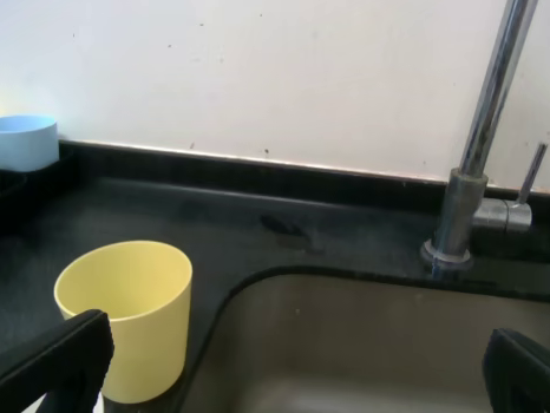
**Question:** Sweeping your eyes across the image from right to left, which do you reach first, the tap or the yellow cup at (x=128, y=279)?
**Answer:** the tap

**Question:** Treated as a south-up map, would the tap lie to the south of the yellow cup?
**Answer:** yes

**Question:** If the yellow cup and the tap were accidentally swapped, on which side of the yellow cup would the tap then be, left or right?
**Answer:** left

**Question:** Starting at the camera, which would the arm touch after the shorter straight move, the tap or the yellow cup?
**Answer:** the yellow cup

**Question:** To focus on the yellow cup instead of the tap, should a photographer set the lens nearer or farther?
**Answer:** nearer

